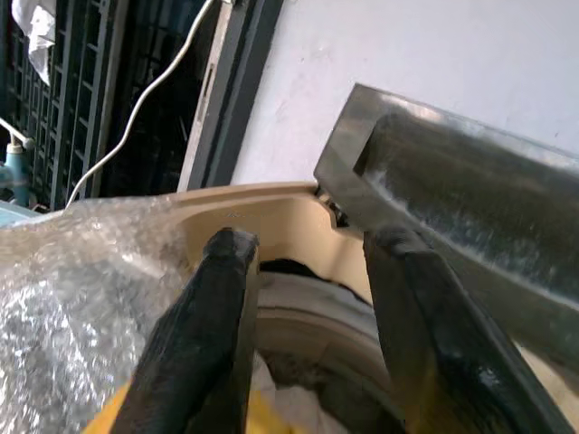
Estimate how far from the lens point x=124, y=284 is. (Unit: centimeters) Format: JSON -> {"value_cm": 22.2}
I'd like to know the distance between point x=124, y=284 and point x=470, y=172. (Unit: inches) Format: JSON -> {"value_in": 12.2}
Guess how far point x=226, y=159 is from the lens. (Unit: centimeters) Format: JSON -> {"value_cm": 82.1}
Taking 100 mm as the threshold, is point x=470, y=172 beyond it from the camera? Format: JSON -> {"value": true}
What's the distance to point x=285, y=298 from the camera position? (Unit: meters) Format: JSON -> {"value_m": 0.426}
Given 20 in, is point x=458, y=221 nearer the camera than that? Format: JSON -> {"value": true}
